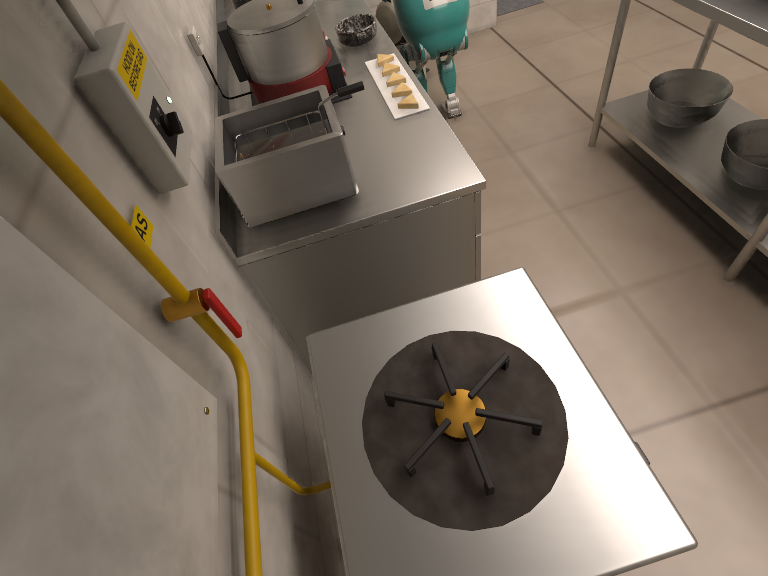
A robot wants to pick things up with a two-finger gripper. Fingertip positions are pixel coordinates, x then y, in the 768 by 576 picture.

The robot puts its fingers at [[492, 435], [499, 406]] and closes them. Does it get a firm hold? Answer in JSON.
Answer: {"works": true}

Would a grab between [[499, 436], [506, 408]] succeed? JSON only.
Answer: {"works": true}

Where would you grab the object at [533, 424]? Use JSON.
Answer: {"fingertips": [[495, 436], [517, 410]]}

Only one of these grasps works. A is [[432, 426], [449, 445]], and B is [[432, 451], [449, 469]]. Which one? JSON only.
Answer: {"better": "A", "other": "finger_hits_object"}

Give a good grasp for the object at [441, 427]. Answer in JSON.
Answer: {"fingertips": [[405, 451], [445, 451]]}

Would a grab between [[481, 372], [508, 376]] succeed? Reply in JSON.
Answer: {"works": true}

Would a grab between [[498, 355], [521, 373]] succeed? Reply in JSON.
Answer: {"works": false, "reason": "off_balance"}

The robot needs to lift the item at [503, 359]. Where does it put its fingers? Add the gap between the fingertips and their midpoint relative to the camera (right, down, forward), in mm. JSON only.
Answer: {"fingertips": [[477, 372], [498, 392]], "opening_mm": 59, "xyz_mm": [210, 190, 872]}

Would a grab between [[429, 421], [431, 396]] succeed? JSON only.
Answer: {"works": true}

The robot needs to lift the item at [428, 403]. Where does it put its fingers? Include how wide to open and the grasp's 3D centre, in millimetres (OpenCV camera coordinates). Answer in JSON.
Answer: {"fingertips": [[415, 418], [418, 392]], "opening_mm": 55, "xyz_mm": [66, 236, 868]}

